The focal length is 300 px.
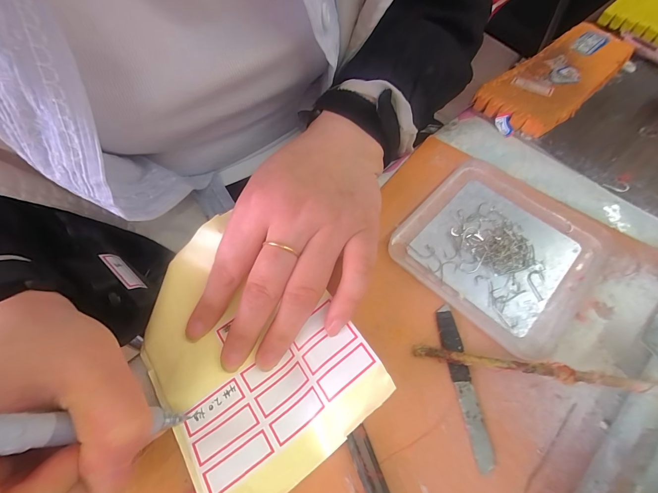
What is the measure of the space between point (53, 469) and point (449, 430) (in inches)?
6.43

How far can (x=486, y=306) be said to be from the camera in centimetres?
18.4

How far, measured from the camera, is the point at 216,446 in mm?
147

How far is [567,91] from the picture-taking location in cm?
26.6

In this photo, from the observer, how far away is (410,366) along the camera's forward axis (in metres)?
0.164

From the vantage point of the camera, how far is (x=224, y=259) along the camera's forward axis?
0.545 feet

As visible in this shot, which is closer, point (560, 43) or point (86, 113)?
point (86, 113)

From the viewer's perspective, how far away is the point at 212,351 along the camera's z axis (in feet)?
0.562

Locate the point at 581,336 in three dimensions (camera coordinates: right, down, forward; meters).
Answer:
(0.144, 0.051, 0.172)

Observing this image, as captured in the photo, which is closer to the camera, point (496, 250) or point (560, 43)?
point (496, 250)

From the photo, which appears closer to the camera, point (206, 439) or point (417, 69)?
point (206, 439)

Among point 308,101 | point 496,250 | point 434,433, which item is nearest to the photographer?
point 434,433

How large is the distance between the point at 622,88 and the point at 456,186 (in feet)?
0.801

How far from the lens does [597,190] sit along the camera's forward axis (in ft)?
0.748

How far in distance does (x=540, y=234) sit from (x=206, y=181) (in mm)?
260

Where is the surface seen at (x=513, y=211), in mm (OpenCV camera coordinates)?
(132, -25, 215)

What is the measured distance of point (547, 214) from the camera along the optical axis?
0.215 meters

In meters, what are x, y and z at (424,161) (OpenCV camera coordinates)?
(0.076, -0.068, 0.240)

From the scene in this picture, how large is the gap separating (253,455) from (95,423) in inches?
2.76

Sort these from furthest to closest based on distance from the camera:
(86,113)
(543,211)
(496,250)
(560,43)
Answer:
(560,43), (543,211), (496,250), (86,113)

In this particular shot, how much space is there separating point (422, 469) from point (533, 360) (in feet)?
0.264

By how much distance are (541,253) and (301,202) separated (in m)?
0.161

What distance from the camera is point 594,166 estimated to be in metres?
0.250
